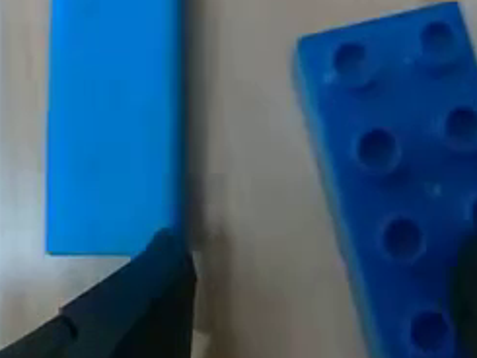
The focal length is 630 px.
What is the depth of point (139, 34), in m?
0.118
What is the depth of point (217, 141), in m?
0.132
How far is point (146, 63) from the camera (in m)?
0.117
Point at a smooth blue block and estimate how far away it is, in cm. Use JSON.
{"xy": [115, 53], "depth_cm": 11.7}
